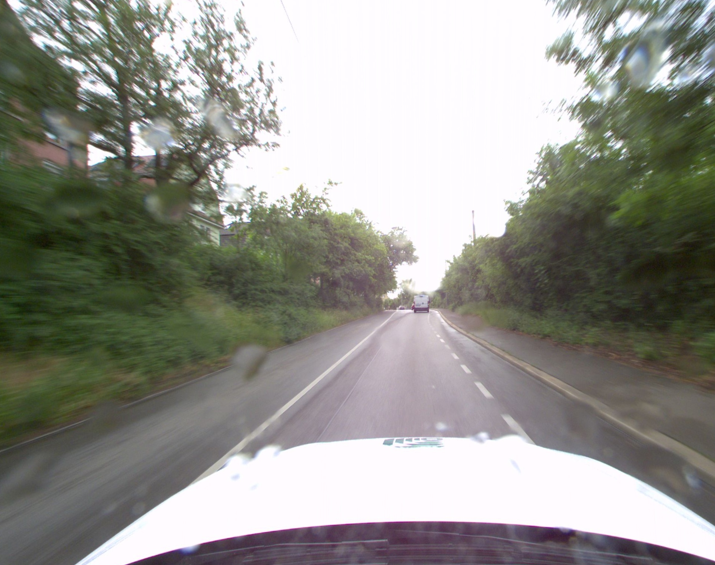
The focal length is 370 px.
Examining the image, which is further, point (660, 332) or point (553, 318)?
point (553, 318)

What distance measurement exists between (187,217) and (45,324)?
4.76 meters

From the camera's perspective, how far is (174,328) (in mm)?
10437

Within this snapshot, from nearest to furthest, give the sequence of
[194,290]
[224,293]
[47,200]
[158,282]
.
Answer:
[47,200]
[158,282]
[194,290]
[224,293]

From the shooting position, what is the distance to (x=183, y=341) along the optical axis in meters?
10.2

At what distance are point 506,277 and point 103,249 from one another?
50.0 ft

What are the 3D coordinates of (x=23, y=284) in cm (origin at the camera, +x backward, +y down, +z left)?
(-781, 7, 612)

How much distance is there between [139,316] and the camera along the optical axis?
360 inches

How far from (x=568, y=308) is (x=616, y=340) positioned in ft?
11.5

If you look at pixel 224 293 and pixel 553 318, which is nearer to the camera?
pixel 553 318

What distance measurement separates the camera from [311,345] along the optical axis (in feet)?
50.1

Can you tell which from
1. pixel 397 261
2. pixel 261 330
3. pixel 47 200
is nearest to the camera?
pixel 47 200

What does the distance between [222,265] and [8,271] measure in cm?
1100

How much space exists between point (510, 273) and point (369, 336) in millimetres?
6739

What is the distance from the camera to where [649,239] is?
7.35m

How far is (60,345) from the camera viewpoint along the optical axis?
7.91 meters

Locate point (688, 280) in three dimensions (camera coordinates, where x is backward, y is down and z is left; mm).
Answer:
(-6065, -47, -6214)

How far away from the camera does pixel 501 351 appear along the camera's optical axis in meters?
9.45

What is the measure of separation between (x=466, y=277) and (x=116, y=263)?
25.2 meters

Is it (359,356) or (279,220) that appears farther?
(279,220)

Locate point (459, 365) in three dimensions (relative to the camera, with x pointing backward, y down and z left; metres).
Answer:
(-8.18, 1.90, -2.42)

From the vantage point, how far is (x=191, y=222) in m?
13.6

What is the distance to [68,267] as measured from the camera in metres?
8.26
